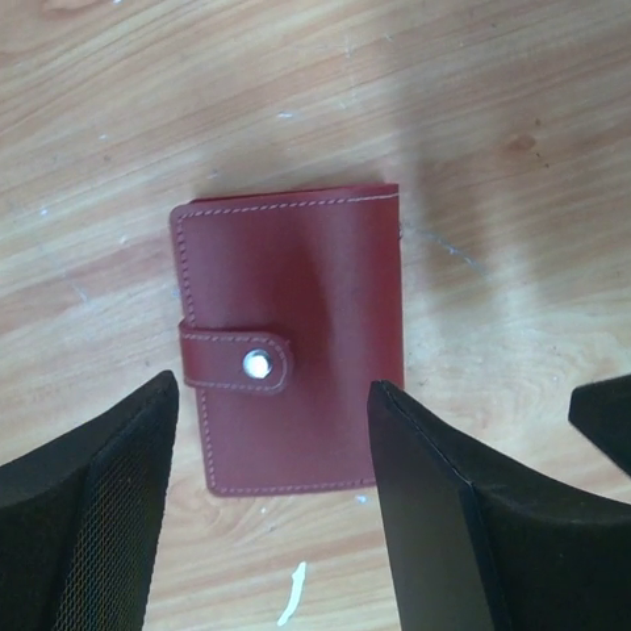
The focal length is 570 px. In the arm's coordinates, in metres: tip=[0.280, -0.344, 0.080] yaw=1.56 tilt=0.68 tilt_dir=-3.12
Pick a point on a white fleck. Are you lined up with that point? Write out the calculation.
White fleck: at (301, 568)
Where the gripper would land if lowered straight down: (277, 357)
Gap right in the picture: about 0.011 m
Gap up in the picture: about -0.103 m
Picture right, in the arm's axes = (cos(yaw), sin(yaw)) = (cos(1.56), sin(1.56)) = (0.011, 1.000)
Picture up, in the arm's axes = (-sin(yaw), cos(yaw)) = (-1.000, 0.011)
Move = gap right * picture right + gap up * picture up = 0.011 * (0.011, 1.000) + (-0.103) * (-1.000, 0.011) = (0.103, 0.010) m
Goal = tip + move = (0.280, -0.344) + (0.103, 0.010) = (0.383, -0.334) m
Distance to move = sqrt(0.103^2 + 0.010^2) = 0.103 m
Lined up (within 0.02 m)? 0.103 >= 0.02, so no
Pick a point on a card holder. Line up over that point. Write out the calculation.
Card holder: at (287, 255)
Where the gripper would land if lowered straight down: (277, 357)
Gap right in the picture: about 0.003 m
Gap up in the picture: about 0.033 m
Picture right, in the arm's axes = (cos(yaw), sin(yaw)) = (cos(1.56), sin(1.56)) = (0.011, 1.000)
Picture up, in the arm's axes = (-sin(yaw), cos(yaw)) = (-1.000, 0.011)
Move = gap right * picture right + gap up * picture up = 0.003 * (0.011, 1.000) + 0.033 * (-1.000, 0.011) = (-0.033, 0.003) m
Goal = tip + move = (0.280, -0.344) + (-0.033, 0.003) = (0.247, -0.341) m
Distance to move = sqrt((-0.033)^2 + 0.003^2) = 0.033 m
Already lined up (within 0.02 m)? 0.033 >= 0.02, so no
